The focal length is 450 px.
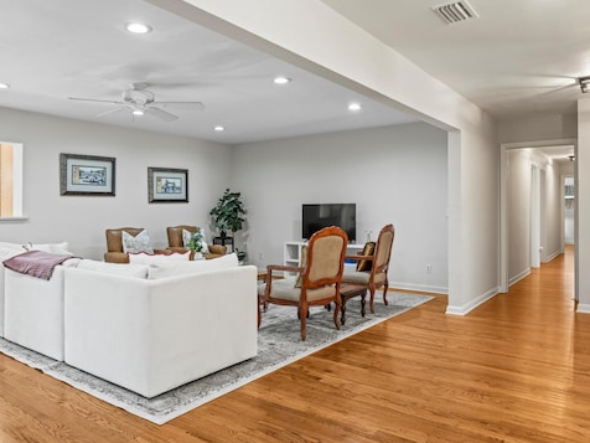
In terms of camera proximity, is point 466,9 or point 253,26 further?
point 466,9

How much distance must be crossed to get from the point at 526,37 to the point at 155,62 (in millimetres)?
3007

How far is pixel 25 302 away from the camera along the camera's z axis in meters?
3.74

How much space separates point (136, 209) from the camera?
7.22 m

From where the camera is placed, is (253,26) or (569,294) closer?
(253,26)

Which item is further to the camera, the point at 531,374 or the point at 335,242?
the point at 335,242

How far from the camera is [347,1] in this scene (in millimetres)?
2770

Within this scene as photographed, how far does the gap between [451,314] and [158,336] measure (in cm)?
362

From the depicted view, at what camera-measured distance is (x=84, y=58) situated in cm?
376

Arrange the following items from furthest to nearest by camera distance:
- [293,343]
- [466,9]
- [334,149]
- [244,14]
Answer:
[334,149] → [293,343] → [466,9] → [244,14]

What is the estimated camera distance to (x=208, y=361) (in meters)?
3.19

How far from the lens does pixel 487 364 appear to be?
361 centimetres

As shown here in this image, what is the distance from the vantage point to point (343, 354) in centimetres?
382

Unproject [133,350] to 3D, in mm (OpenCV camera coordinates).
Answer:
(-1032, 819, 2834)

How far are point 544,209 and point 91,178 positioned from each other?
9.33 metres

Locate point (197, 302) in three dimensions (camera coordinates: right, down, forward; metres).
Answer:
(-0.68, 0.56, 3.09)

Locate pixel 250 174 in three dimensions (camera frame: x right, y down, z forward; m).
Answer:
(-0.87, -0.93, 8.76)

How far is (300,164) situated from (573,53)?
4.86 m

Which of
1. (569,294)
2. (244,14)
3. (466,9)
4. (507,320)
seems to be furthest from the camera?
(569,294)

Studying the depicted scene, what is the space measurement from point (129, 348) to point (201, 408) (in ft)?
1.98

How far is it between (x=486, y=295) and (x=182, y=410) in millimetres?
4727

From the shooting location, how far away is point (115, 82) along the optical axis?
4.49 metres

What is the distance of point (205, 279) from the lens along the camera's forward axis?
3.15 meters
